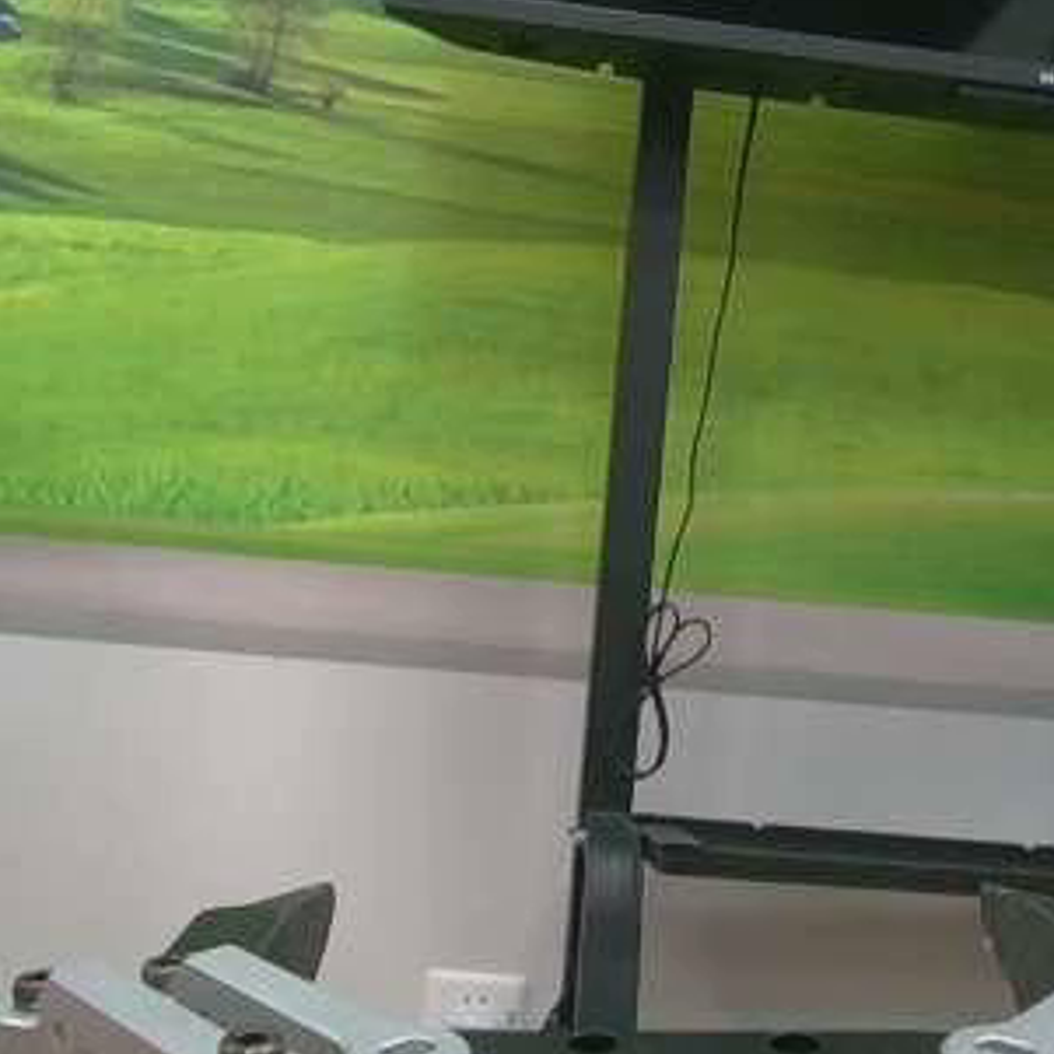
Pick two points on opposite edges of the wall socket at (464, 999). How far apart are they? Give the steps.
Physical size ≈ 8.7 cm
Opposite edges: (425, 999), (527, 999)
Size in the image = 527 - 425 = 102 px
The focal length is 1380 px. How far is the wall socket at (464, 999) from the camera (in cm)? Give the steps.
Distance from the camera = focal length * physical size / size in the image = 1380 * 8.7 / 102 = 117.7 cm
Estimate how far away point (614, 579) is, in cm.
107.4
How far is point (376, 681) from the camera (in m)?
1.193
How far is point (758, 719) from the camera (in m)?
1.203
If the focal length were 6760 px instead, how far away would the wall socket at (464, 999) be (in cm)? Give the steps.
Distance from the camera = focal length * physical size / size in the image = 6760 * 8.7 / 102 = 576.6 cm
